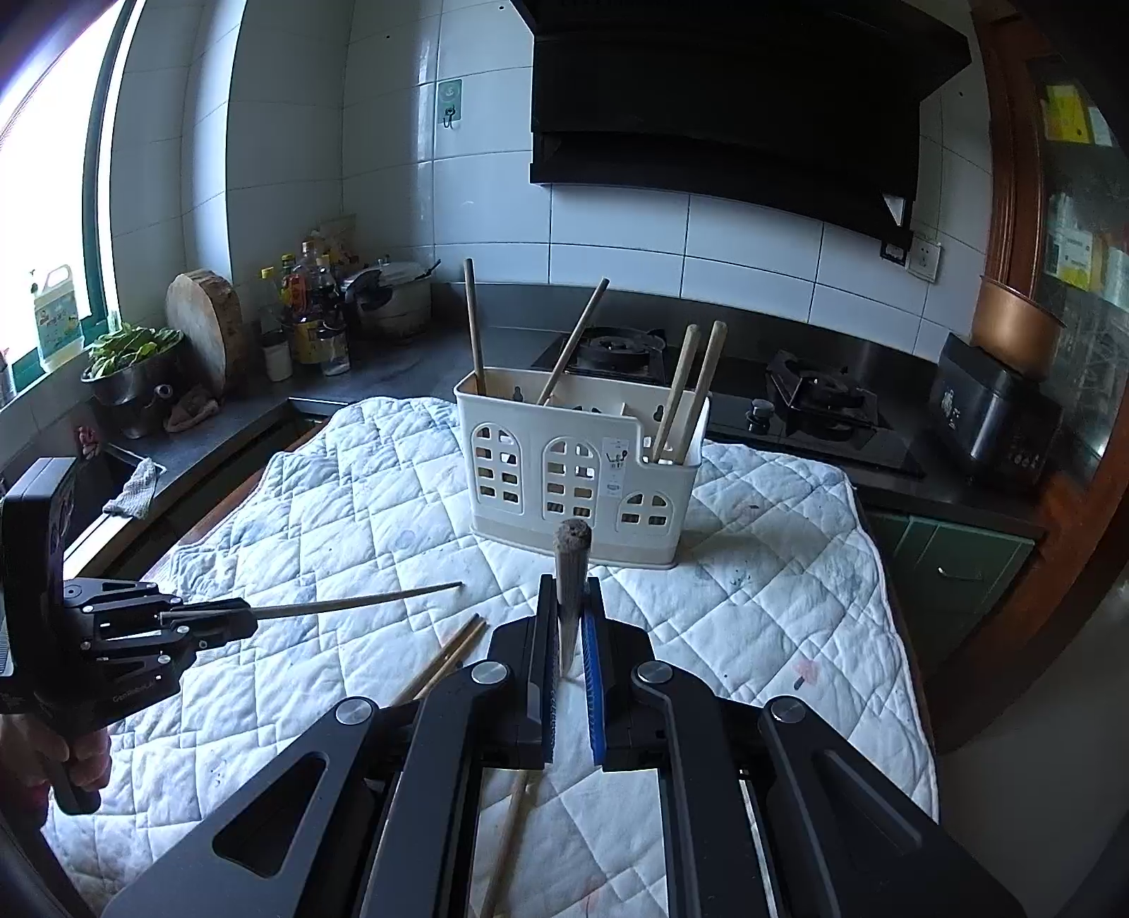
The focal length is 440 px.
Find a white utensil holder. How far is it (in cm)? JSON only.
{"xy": [558, 460], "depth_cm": 32.8}
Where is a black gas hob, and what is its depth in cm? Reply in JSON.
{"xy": [789, 403], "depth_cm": 71.2}
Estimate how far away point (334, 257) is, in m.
0.971
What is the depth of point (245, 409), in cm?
69.0
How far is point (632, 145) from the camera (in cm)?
72.8
